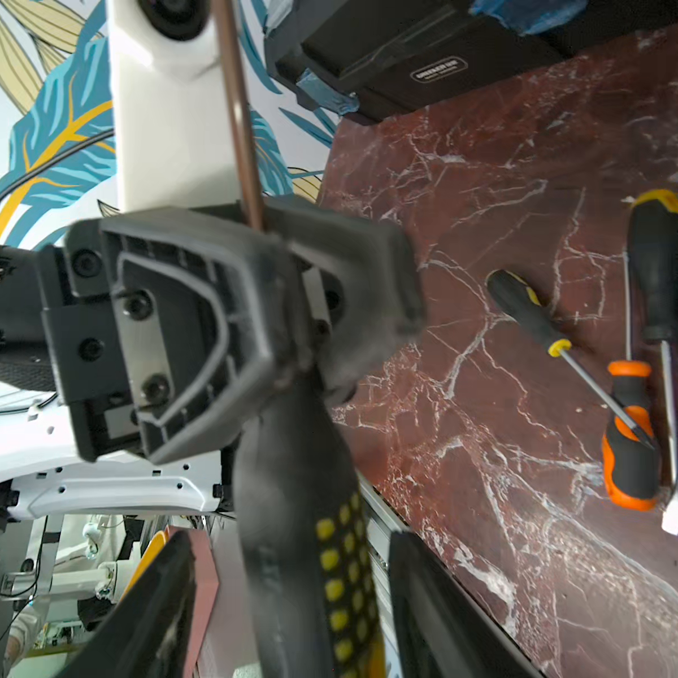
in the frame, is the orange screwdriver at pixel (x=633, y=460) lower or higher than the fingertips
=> Higher.
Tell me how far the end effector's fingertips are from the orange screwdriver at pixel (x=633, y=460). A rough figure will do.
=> 23 centimetres.
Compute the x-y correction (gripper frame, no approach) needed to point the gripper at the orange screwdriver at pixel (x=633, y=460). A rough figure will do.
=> Right by 19 centimetres and down by 7 centimetres.
